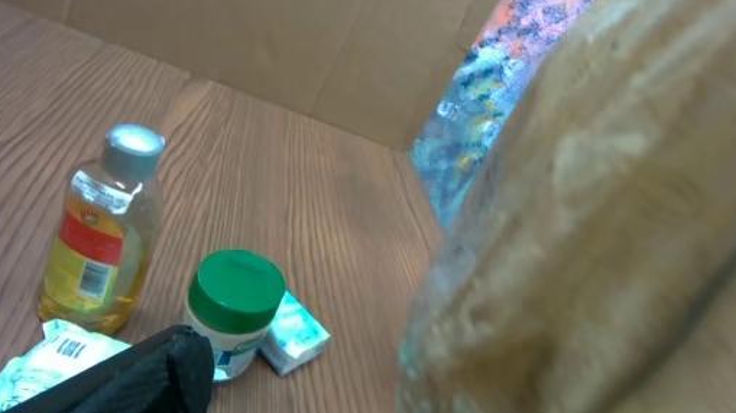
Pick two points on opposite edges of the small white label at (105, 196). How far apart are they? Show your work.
True span: about 3.7 cm
Opposite edges: (71, 180), (128, 207)
Span in the image = sqrt((128 - 71)^2 + (207 - 180)^2) = 63 px
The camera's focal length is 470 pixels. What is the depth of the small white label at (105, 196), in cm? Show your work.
Distance from the camera = focal length * true span / span in the image = 470 * 3.7 / 63 = 27.6 cm
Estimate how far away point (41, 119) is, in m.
0.503
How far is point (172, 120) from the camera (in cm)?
63.0
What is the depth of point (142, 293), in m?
0.393
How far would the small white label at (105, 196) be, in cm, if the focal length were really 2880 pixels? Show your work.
Distance from the camera = focal length * true span / span in the image = 2880 * 3.7 / 63 = 169.1 cm
